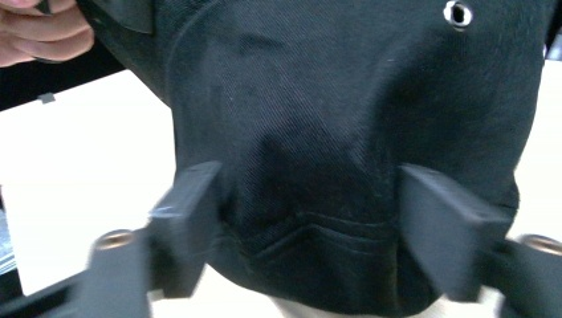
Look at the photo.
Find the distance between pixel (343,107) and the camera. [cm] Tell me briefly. Around 9.1 cm.
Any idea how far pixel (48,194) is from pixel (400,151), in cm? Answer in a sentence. It comes to 33.3 cm.
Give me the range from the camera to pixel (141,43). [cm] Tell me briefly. Roughly 12.7 cm.
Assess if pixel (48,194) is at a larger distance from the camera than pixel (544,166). yes
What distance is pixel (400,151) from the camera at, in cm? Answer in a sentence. Its depth is about 8.6 cm.
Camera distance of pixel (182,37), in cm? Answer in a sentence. I'd estimate 10.4 cm.
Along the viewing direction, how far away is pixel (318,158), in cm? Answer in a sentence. It's 9.3 cm away.
